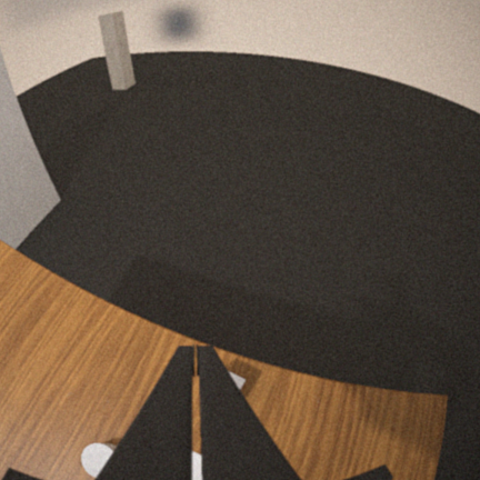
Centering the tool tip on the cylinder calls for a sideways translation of 8.7 cm left.
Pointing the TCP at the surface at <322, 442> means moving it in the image down.
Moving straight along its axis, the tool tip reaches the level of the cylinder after 2.5 cm.
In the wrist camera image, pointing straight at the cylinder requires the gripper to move down.
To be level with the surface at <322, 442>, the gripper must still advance 3.3 cm.
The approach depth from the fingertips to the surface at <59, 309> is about 16.8 cm.
